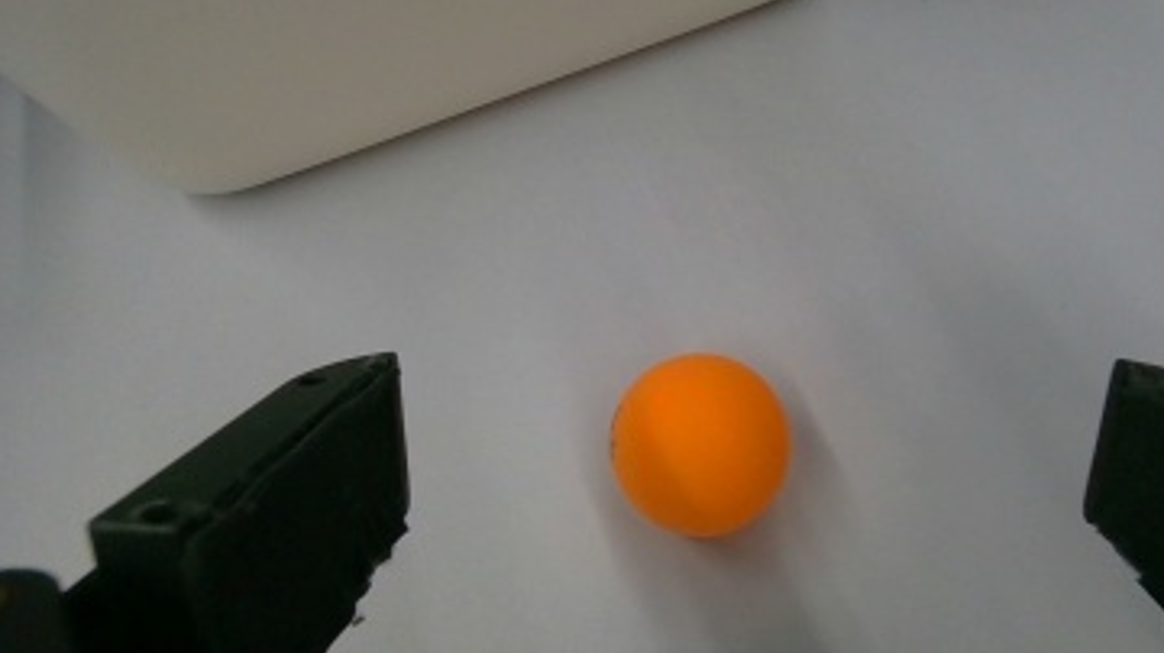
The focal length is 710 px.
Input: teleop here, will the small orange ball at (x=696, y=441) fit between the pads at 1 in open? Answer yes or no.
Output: no
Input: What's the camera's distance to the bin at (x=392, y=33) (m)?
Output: 0.188 m
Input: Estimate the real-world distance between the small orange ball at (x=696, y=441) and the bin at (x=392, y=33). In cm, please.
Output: 13.8 cm
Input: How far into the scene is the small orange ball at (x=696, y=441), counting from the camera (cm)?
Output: 14.2 cm
